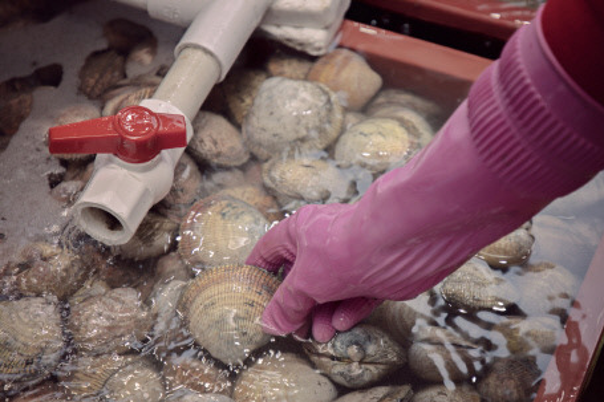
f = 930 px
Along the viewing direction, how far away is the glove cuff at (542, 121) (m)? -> 0.833 meters
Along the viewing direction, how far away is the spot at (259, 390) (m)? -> 1.140 meters
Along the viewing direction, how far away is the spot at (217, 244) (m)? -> 1.247 meters
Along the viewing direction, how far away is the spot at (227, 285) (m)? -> 1.179 meters
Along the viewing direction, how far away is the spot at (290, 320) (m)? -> 1.136 meters
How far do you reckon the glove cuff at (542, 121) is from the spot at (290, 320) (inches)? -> 17.4 inches
